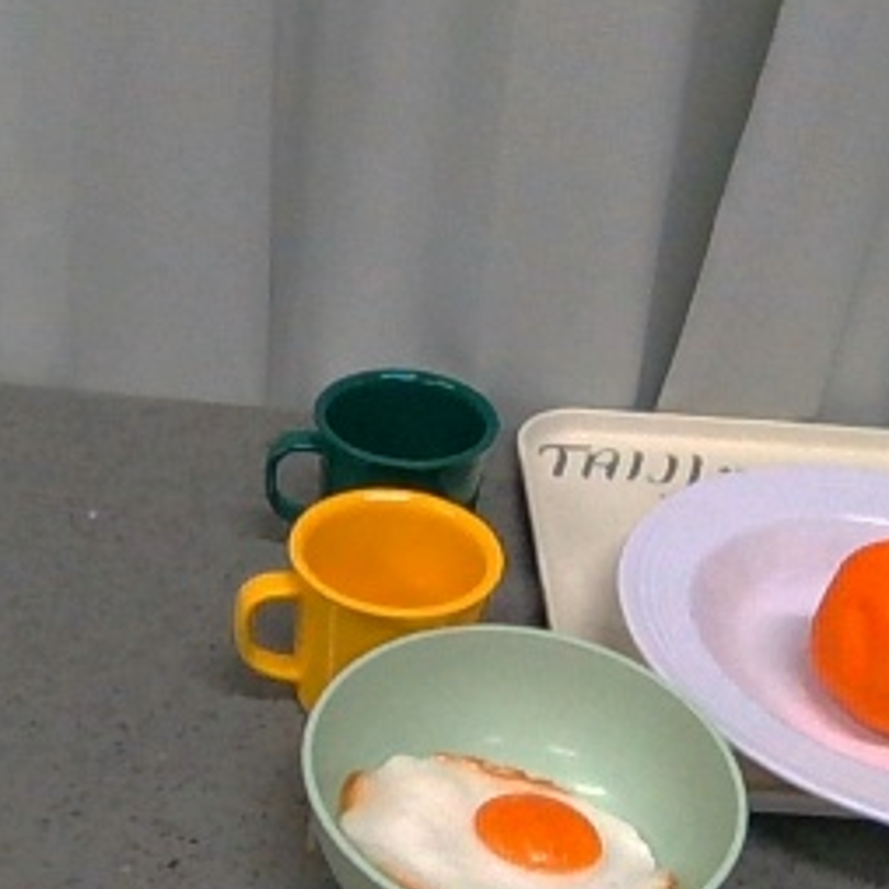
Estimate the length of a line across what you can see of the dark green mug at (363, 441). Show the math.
Real size ≈ 9.4 cm
Opposite edges: (270, 449), (497, 431)
Size in pixels = √((497 - 270)² + (449 - 431)²) = 228 px
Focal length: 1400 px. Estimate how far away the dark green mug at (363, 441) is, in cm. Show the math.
Distance from the camera = focal length · real size / size in pixels = 1400 · 9.4 / 228 = 57.7 cm
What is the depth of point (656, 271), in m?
0.667
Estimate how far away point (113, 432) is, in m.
0.698
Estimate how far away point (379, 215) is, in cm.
66.4
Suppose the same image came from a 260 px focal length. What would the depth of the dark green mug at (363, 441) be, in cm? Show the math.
Distance from the camera = focal length · real size / size in pixels = 260 · 9.4 / 228 = 10.7 cm
